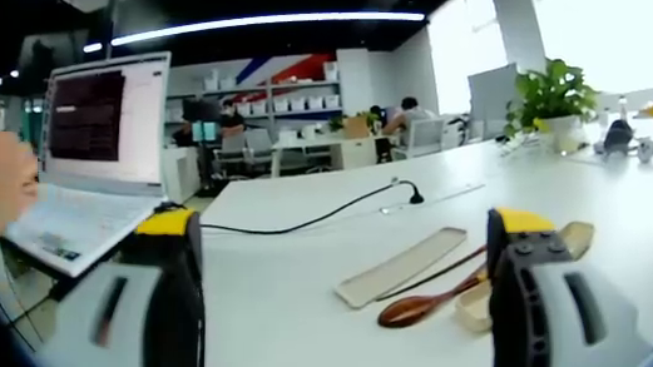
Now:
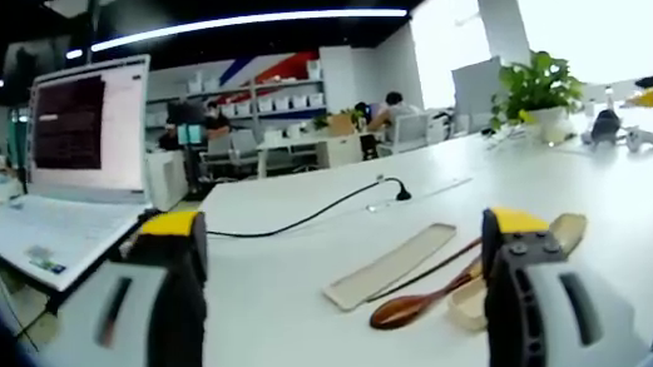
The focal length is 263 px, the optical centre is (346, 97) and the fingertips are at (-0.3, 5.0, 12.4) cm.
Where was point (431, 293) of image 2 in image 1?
[439, 294]
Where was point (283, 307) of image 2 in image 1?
[294, 303]
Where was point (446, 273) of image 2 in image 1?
[455, 276]
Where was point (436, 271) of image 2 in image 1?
[445, 273]
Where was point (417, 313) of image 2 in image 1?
[425, 313]
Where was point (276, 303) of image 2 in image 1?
[286, 299]
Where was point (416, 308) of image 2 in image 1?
[424, 308]
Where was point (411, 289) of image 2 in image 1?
[420, 290]
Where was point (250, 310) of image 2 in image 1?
[259, 304]
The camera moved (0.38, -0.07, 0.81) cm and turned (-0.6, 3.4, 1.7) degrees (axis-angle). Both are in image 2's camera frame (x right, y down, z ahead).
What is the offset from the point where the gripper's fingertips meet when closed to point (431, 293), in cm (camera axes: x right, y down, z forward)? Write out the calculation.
In image 1: (439, 294)
Lens distortion: too large to triangulate
Estimated depth: about 22.0 cm
Right of the camera: about 9.5 cm
Down from the camera: about 21.8 cm
Offset = (right, down, depth) - fingertips = (9.5, 21.8, 22.0) - (-0.3, 5.0, 12.4) = (9.8, 16.8, 9.6) cm
Between the fingers? no
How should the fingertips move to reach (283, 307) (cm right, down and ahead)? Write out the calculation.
In image 1: (294, 303)
Lens distortion: too large to triangulate
Estimated depth: about 22.7 cm
Right of the camera: about -7.3 cm
Down from the camera: about 24.6 cm
Offset = (right, down, depth) - fingertips = (-7.3, 24.6, 22.7) - (-0.3, 5.0, 12.4) = (-7.0, 19.6, 10.3) cm
Between the fingers? no
